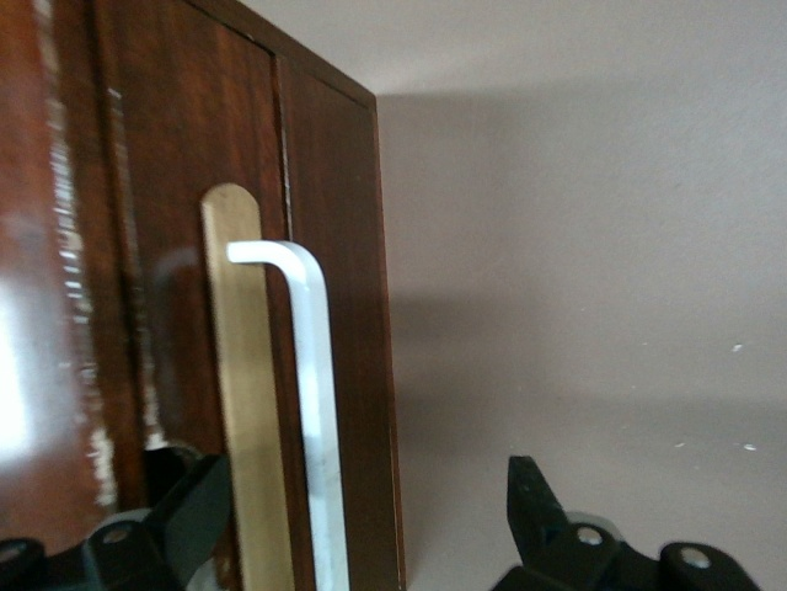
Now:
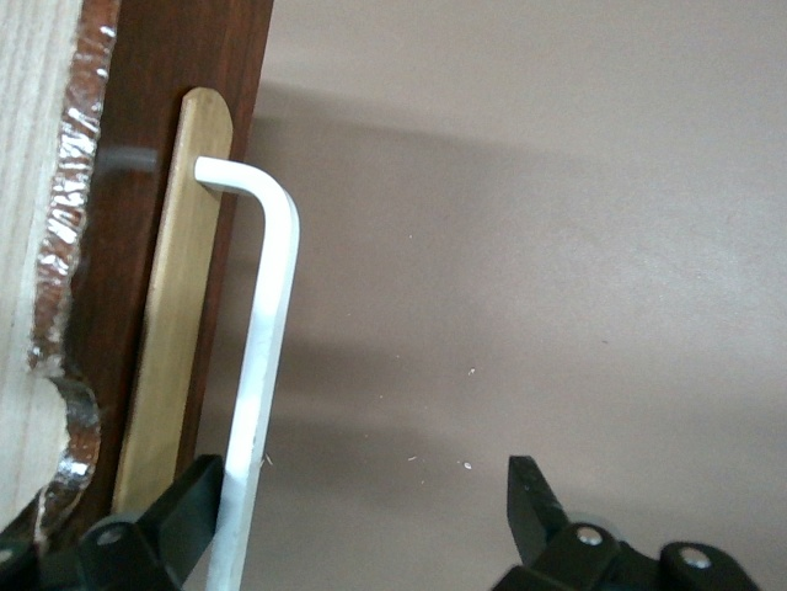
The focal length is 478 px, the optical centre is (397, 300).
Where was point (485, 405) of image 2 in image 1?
[761, 381]
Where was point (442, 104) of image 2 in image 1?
[651, 60]
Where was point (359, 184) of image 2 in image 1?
[570, 172]
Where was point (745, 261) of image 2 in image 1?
out of view
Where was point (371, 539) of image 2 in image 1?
[648, 526]
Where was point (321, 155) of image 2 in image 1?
[522, 152]
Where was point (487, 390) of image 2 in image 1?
[762, 365]
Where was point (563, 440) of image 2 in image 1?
out of view
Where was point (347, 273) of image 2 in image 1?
[574, 268]
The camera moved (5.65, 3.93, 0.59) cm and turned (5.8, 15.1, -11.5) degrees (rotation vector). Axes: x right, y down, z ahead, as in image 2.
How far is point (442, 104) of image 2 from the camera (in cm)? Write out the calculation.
In image 1: (651, 60)
Lens distortion: small
With the camera's turn undone = (651, 60) rotated by (-5.8, -15.1, 11.5) degrees = (532, 174)
Disparity in x = 532 - 442 = 90 px
Pixels from centre = 532 - 397 = 135 px
Depth = (focal length * move right - pixels from centre * move ahead) / disparity = (478 * 5.65 - 135 * 0.59) / 90 = (2700.7 - 79.65) / 90 = 2621.05 / 90 = 29.1 cm
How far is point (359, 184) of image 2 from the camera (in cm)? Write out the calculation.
In image 1: (570, 172)
Lens distortion: small
With the camera's turn undone = (570, 172) rotated by (-5.8, -15.1, 11.5) degrees = (451, 251)
Disparity in x = 451 - 359 = 92 px
Pixels from centre = 451 - 397 = 54 px
Depth = (focal length * move right - pixels from centre * move ahead) / disparity = (478 * 5.65 - 54 * 0.59) / 92 = (2700.7 - 31.86) / 92 = 2668.84 / 92 = 29.0 cm
